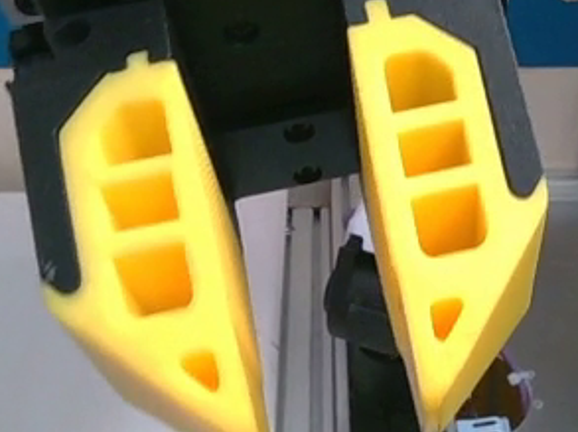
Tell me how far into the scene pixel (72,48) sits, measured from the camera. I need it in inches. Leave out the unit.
5.4

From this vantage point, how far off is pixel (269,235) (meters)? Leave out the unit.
0.762

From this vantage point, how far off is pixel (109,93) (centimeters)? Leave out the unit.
12.9

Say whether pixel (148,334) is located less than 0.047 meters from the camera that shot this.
no

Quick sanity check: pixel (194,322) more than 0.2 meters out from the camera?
no

